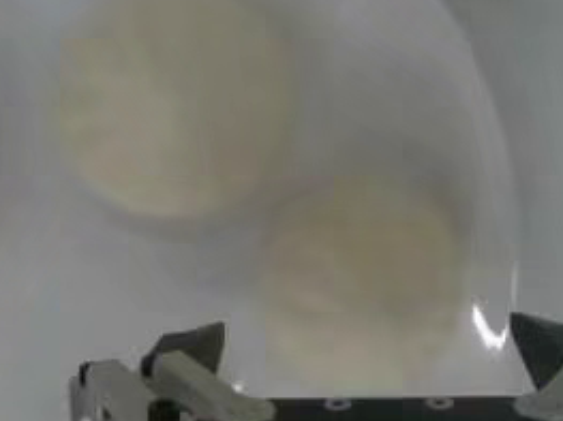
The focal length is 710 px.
From this vantage point, how far off is the surface at column 234, row 103?
a. 26.4 cm
b. 15.2 cm
Answer: a
What depth does the camera see the surface at column 41, row 400 at?
a. 26.3 cm
b. 13.0 cm
Answer: a
Need depth of the surface at column 189, row 78 from the camera.
a. 13.9 cm
b. 25.9 cm
Answer: b
How much distance separates the camera from the surface at column 5, row 379?
a. 25.9 cm
b. 17.0 cm
c. 39.3 cm
d. 11.2 cm
Answer: a
Estimate the distance between the camera and the surface at column 307, row 33.
a. 14.9 cm
b. 26.5 cm
Answer: b
Roughly how far is the surface at column 189, row 78 from the surface at column 103, row 240 in the actual scene?
a. 11.5 cm
b. 6.6 cm
c. 3.8 cm
Answer: b
Distance, the surface at column 180, row 328 to the surface at column 307, row 33?
a. 8.6 cm
b. 12.0 cm
c. 6.1 cm
d. 16.9 cm
Answer: b
Find the depth of the surface at column 103, row 240.
a. 15.1 cm
b. 26.1 cm
c. 8.7 cm
Answer: b
